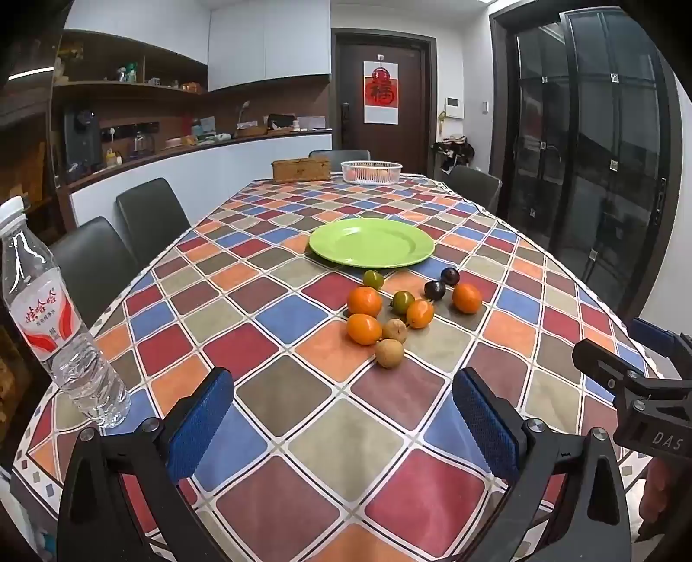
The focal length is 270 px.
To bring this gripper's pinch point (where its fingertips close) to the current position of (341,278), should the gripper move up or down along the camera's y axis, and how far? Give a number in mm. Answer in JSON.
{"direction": "up", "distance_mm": 57}

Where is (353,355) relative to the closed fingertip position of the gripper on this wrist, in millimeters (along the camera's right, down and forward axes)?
(10, 26, 129)

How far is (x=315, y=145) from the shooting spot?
73.62 inches

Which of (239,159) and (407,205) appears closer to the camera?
(407,205)

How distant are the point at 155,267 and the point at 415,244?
0.51m

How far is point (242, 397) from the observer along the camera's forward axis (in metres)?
0.21

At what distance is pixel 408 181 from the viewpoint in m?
1.07

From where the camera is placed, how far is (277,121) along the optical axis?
187.2 centimetres

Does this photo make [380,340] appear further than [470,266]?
No

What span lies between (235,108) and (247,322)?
2412mm

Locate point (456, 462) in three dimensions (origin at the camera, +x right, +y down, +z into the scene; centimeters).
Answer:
(8.6, 12.9, 15.9)

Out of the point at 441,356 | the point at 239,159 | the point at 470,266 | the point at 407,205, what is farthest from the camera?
the point at 239,159

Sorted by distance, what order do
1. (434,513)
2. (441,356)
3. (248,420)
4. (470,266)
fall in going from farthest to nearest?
(470,266)
(441,356)
(248,420)
(434,513)

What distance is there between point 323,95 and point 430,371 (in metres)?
2.41

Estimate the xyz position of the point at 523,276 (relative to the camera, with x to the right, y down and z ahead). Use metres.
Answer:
(0.317, -0.032, 0.391)

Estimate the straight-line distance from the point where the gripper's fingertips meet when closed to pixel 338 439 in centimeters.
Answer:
9.5

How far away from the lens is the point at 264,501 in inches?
5.45

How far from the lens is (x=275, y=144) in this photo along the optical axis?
6.009ft

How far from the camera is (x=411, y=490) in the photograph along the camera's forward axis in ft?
0.48

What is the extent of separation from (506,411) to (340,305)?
0.872 ft

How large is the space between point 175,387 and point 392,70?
281.9 centimetres

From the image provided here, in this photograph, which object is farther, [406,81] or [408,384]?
[406,81]

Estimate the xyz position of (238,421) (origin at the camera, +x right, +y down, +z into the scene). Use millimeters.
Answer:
(-88, 107, 194)

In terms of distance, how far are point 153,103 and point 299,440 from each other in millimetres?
2255

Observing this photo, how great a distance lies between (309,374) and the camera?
240 mm

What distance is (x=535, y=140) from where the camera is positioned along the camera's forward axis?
1.25 meters

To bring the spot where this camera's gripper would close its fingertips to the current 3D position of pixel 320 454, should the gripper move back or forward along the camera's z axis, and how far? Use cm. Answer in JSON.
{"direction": "forward", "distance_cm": 4.3}
